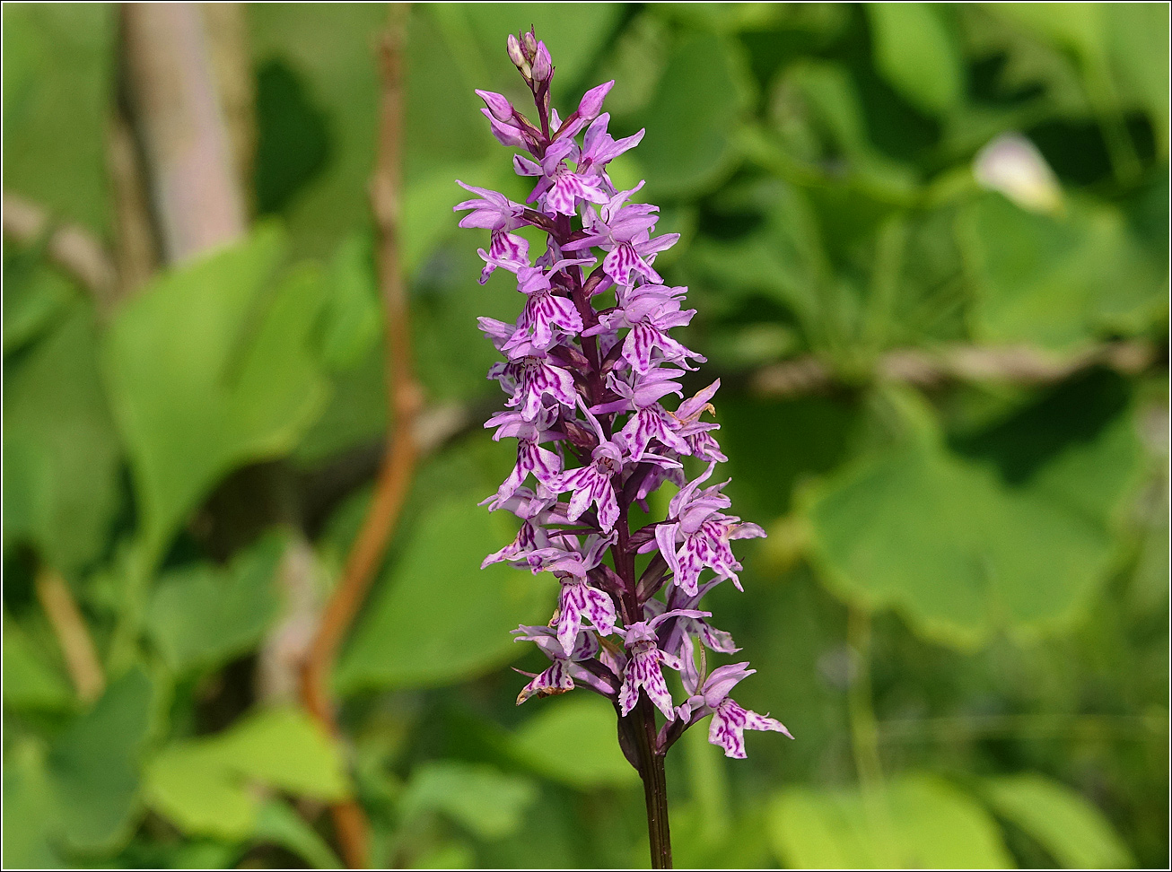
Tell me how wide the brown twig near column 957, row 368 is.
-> 0.6 cm
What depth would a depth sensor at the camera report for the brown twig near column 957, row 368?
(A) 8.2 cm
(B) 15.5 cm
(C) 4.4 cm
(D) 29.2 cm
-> D
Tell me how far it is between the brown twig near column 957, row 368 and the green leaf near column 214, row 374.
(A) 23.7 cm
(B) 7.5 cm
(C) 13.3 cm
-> C
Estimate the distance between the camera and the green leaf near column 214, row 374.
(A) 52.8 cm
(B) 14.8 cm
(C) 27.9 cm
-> C
